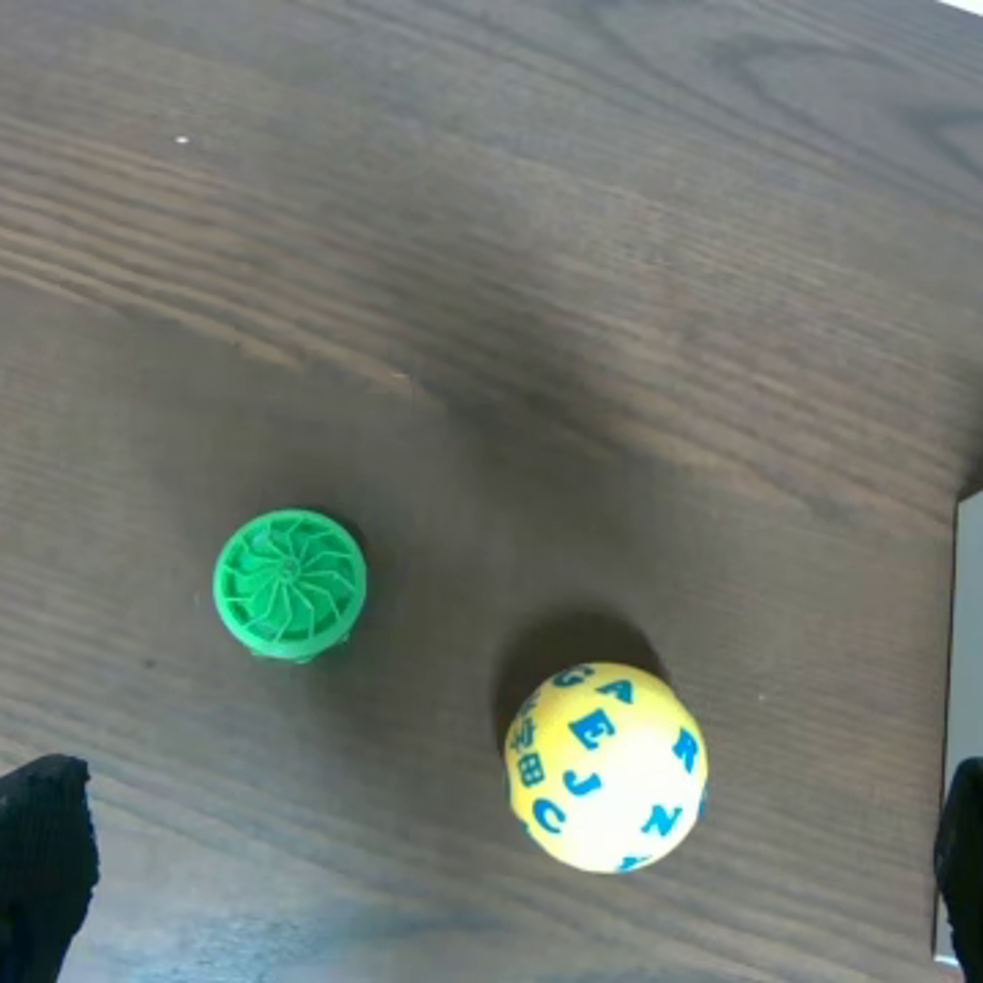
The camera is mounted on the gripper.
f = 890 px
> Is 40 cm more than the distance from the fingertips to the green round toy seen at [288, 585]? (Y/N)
Y
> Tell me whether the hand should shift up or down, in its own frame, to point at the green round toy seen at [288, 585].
down
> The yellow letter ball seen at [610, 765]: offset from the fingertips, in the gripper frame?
3.2 cm to the right, then 11.6 cm down, then 13.0 cm forward
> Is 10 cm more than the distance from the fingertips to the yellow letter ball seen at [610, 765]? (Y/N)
N
